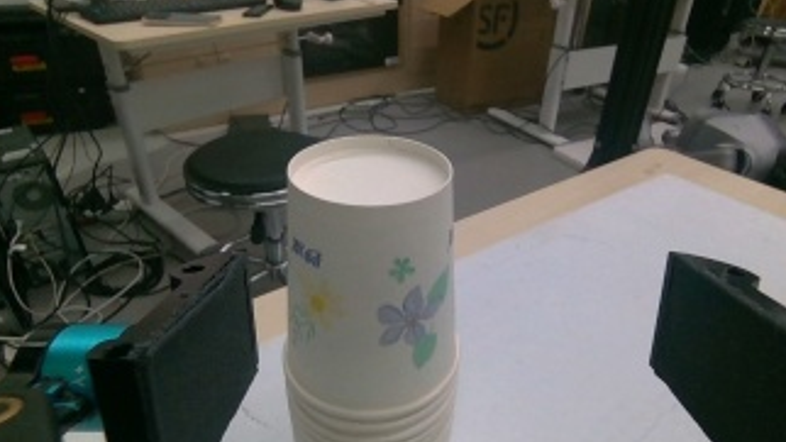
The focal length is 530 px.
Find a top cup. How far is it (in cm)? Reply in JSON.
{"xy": [369, 347], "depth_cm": 17.6}
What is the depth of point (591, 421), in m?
0.32
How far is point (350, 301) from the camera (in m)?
0.17
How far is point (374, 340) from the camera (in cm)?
17.5
